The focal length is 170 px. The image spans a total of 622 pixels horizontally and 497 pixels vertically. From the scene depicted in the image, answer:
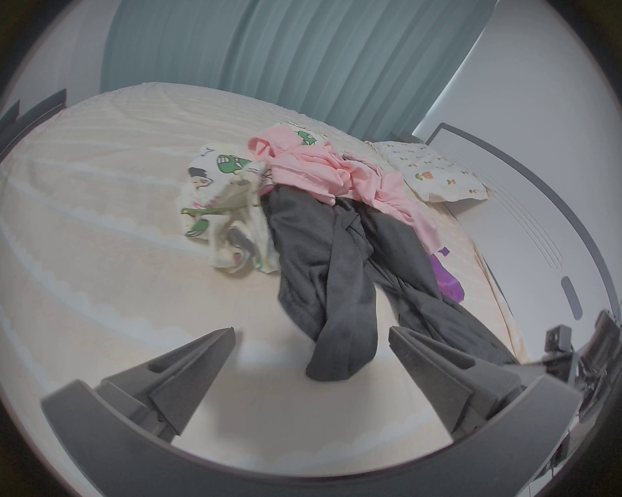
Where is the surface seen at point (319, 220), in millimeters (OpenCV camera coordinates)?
(8, -25, 147)

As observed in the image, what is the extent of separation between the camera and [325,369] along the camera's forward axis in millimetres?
97

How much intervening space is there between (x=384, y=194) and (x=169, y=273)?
22.3 cm

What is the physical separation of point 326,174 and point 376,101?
4.899ft

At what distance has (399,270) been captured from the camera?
6.16 inches

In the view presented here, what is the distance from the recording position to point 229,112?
1.333 ft

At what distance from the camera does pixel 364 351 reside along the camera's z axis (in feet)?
0.346

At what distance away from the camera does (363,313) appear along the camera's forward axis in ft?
0.382

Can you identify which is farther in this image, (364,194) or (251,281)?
(364,194)

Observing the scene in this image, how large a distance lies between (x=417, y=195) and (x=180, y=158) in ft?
2.367

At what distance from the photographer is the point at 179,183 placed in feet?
0.529

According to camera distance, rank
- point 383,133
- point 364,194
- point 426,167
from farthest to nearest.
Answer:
point 383,133 > point 426,167 > point 364,194

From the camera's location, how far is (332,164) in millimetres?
195

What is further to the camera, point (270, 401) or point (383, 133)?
point (383, 133)

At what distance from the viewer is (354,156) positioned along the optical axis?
329 mm

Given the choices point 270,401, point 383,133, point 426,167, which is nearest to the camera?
point 270,401

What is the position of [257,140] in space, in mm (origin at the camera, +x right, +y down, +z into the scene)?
(-69, -140, 191)

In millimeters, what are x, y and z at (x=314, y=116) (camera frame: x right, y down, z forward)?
(32, -1062, 1139)

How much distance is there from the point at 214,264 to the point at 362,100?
157.0 cm

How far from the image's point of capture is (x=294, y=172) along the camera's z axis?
0.157 metres

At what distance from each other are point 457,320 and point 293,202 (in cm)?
19.5

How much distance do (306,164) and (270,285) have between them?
0.129m
